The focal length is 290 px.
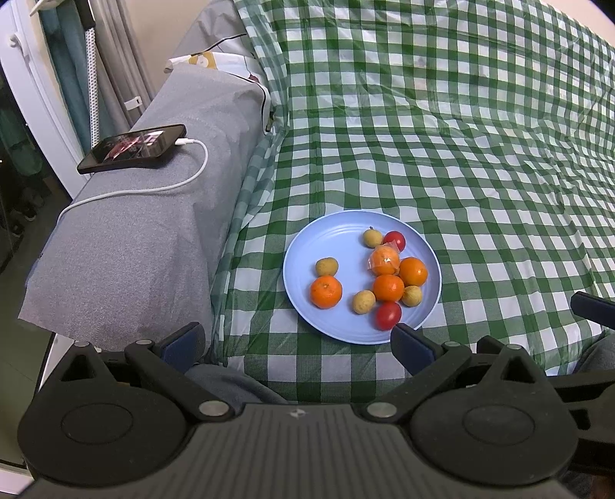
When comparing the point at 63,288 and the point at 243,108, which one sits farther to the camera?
the point at 243,108

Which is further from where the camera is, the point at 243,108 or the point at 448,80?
the point at 448,80

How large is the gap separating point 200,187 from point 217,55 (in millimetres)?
430

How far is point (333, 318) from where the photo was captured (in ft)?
1.067

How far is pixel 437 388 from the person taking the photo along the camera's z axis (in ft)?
0.214

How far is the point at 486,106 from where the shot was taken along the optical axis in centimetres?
55.0

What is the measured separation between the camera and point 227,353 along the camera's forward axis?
12.39 inches

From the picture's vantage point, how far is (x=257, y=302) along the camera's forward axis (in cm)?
34.2

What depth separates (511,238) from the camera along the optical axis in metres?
0.378

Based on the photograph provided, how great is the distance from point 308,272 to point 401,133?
417 mm

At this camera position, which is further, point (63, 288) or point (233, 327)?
point (233, 327)

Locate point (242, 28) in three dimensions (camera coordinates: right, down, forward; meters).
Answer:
(-0.131, -0.518, 0.487)

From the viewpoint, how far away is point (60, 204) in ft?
2.522

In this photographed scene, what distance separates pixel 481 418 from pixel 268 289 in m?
0.315

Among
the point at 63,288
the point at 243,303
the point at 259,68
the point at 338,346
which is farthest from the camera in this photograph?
the point at 259,68

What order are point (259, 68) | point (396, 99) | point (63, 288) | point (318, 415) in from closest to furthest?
point (318, 415), point (63, 288), point (259, 68), point (396, 99)

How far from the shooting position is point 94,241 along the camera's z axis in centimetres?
22.4

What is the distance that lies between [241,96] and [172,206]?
11.34 inches

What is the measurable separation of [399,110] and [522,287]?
18.42 inches

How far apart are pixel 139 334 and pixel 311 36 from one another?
660 mm

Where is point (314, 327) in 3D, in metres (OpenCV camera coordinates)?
(0.016, 0.076, 0.296)

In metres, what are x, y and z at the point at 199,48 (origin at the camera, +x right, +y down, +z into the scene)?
(-0.237, -0.489, 0.513)

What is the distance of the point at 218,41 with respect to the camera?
50.5cm
